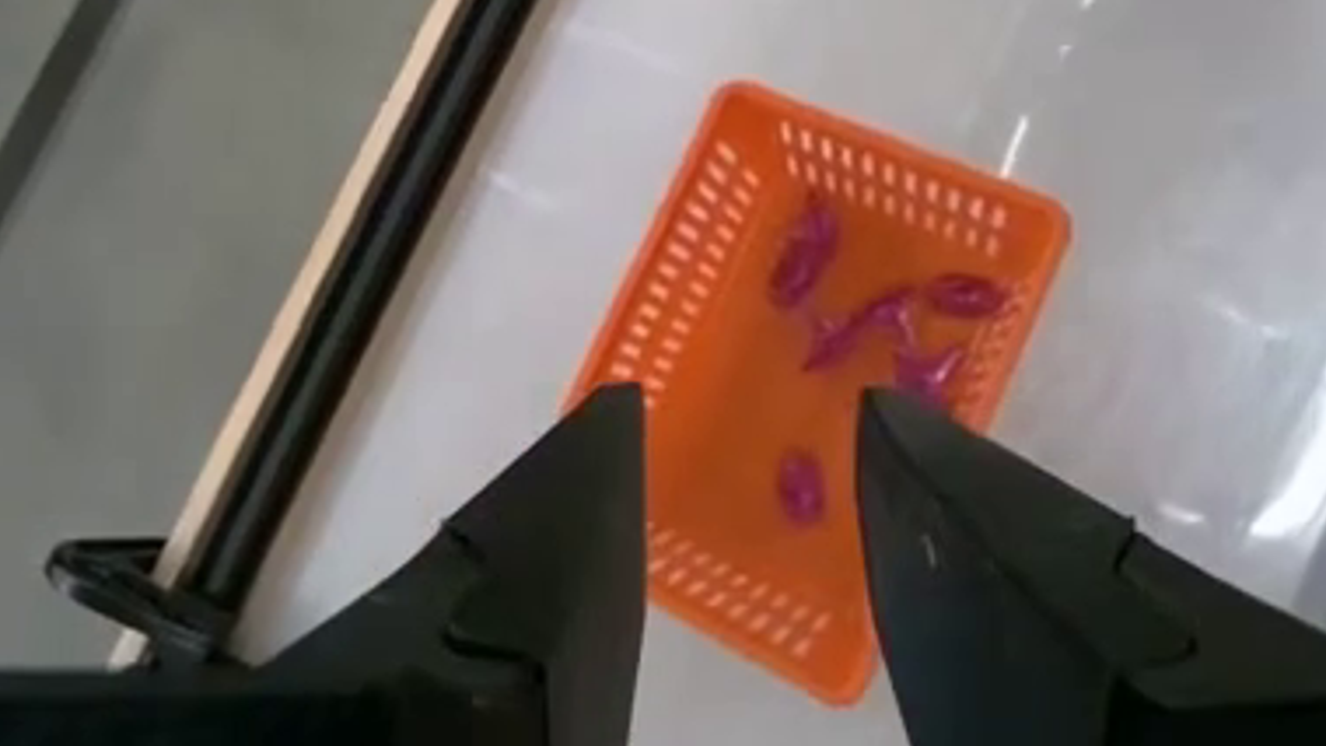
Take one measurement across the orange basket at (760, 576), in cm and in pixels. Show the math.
Physical size: about 15.1 cm
Edge pixels: (682, 613), (904, 145)
Apparent size = sqrt((904 - 682)^2 + (613 - 145)^2) = 518 px
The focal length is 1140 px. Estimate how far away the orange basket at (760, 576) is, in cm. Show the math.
Distance from the camera = focal length * physical size / apparent size = 1140 * 15.1 / 518 = 33.2 cm
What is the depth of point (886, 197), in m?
0.366
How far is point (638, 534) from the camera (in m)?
0.091
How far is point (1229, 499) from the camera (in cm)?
34.2
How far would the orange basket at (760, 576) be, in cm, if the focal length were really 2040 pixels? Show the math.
Distance from the camera = focal length * physical size / apparent size = 2040 * 15.1 / 518 = 59.5 cm
